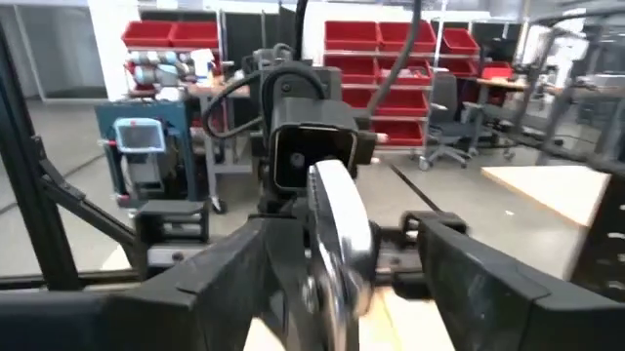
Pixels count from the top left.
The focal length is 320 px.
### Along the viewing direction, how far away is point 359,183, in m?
3.2 m

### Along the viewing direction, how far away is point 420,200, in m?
2.8 m

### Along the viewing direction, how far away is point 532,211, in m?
2.6 m

